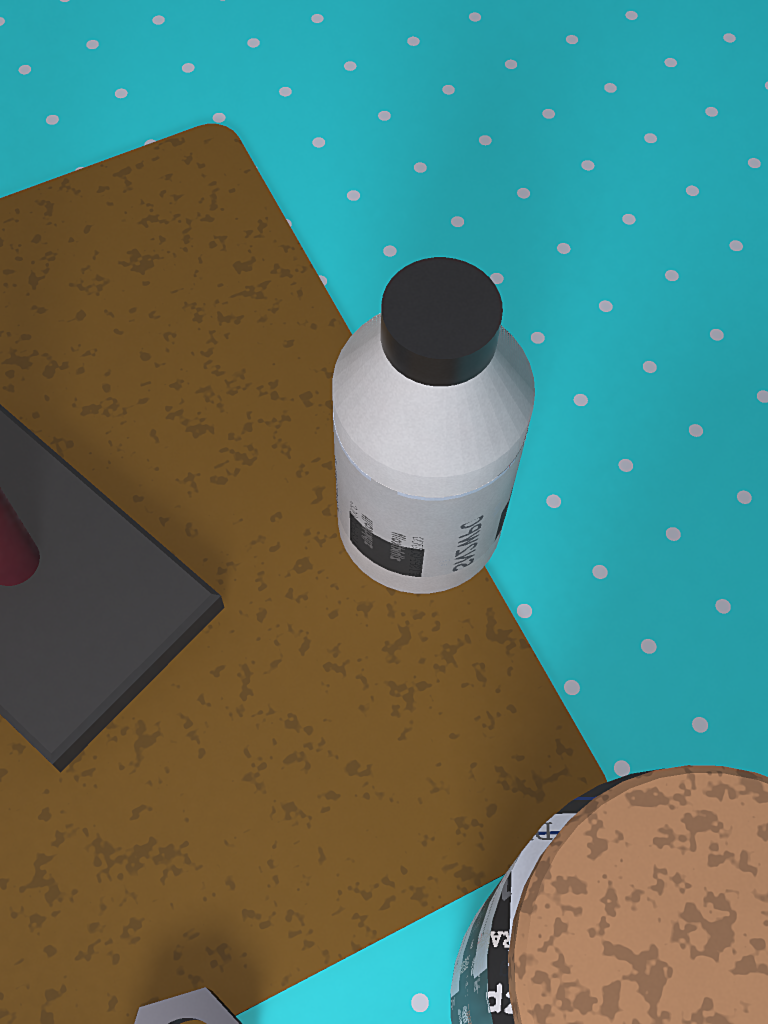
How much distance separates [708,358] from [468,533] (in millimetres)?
138

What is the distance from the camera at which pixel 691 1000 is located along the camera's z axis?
226 mm

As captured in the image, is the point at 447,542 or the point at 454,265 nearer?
the point at 454,265

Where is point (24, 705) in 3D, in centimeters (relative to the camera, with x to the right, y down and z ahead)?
(-10.9, 5.9, 37.0)

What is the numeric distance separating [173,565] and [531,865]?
178 mm

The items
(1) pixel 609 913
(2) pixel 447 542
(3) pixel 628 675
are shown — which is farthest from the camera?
(3) pixel 628 675

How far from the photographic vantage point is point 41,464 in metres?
0.404

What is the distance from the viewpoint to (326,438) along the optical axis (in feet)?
1.399

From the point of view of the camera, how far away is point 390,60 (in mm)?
503

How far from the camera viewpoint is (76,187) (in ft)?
1.542

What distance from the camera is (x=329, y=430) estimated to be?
42.8 centimetres

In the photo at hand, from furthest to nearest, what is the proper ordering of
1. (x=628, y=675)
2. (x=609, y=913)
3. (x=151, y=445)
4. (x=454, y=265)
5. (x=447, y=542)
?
(x=151, y=445) → (x=628, y=675) → (x=447, y=542) → (x=454, y=265) → (x=609, y=913)

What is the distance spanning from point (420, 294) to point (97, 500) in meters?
0.149

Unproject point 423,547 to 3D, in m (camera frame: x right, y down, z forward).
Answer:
(0.012, 0.011, 0.367)

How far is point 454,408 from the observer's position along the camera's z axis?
31.3 cm

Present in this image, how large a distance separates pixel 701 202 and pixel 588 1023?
1.120ft

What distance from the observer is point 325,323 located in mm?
446

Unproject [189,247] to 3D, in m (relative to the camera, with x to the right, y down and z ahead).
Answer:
(-0.073, -0.099, 0.459)

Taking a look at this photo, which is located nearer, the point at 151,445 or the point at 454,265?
the point at 454,265

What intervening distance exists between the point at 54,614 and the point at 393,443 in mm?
132

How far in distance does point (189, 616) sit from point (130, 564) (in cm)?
2.6

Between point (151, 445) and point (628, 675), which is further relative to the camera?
point (151, 445)

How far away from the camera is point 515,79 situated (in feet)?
1.640
